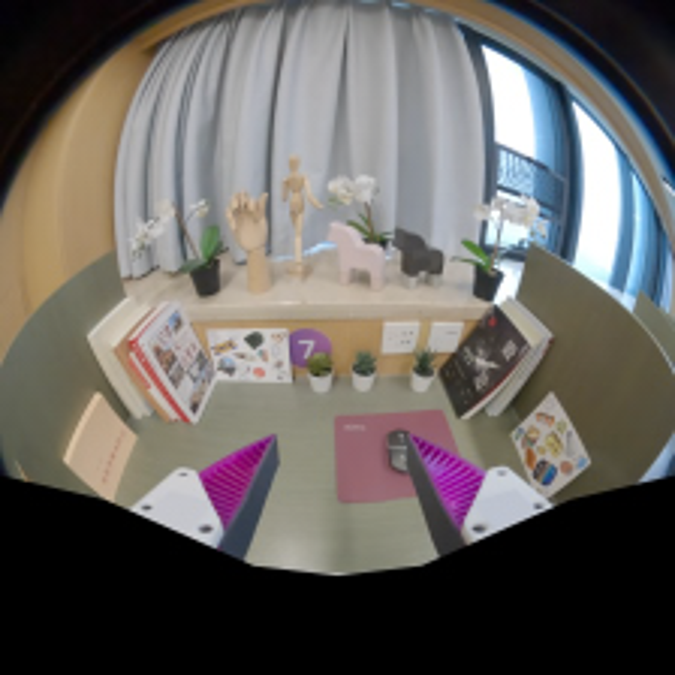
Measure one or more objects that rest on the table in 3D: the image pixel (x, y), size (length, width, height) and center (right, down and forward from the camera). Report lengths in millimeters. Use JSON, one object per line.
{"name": "small potted succulent", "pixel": [366, 363], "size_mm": [51, 33, 96], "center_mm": [66, 90, 632]}
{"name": "small potted succulent", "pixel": [320, 372], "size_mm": [56, 35, 93], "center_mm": [-38, 93, 629]}

